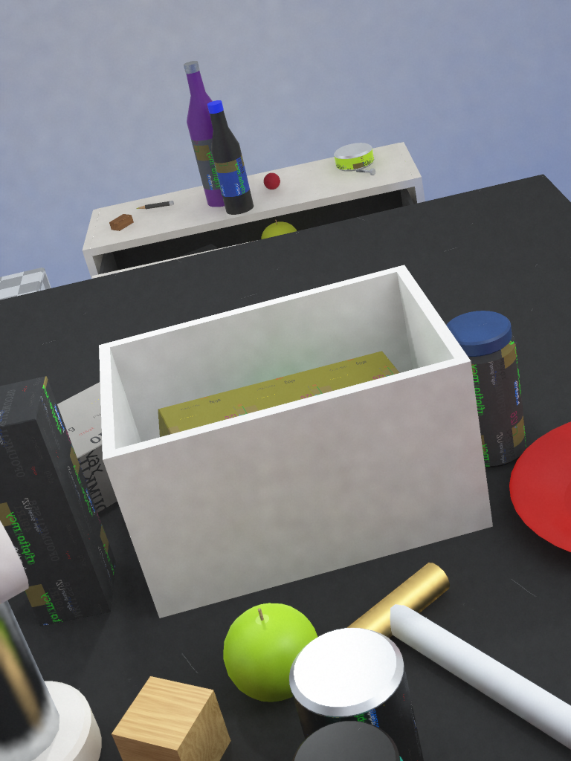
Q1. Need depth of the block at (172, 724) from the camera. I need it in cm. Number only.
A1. 73.4

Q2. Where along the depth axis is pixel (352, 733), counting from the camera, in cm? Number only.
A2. 62.5

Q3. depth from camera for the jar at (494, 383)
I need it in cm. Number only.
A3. 94.1

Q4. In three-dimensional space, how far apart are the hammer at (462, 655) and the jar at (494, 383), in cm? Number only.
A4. 26.6

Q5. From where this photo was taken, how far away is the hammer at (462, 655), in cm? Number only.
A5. 77.3

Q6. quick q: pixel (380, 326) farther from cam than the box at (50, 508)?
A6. yes

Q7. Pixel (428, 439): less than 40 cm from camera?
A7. no

